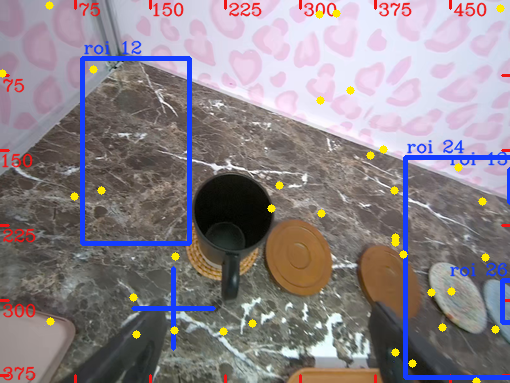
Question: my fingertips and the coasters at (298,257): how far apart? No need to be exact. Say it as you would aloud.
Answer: twenty-five centimetres

